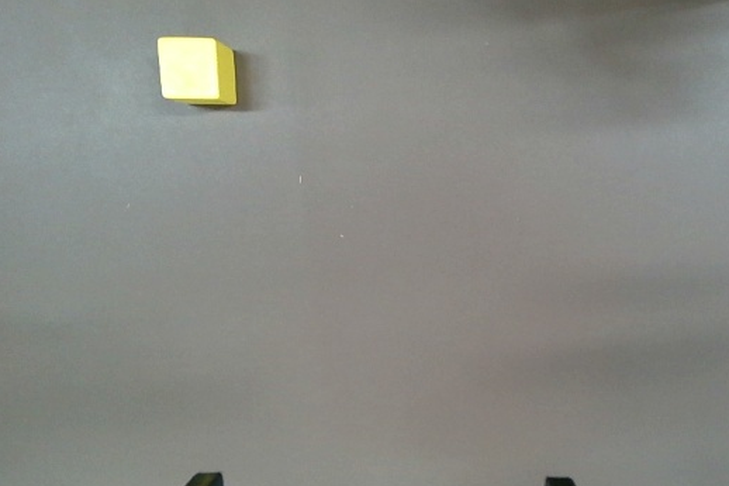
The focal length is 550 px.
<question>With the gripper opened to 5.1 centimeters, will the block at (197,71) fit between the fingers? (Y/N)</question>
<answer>N</answer>
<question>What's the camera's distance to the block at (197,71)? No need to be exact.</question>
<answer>Roughly 46 centimeters from the viewpoint.</answer>
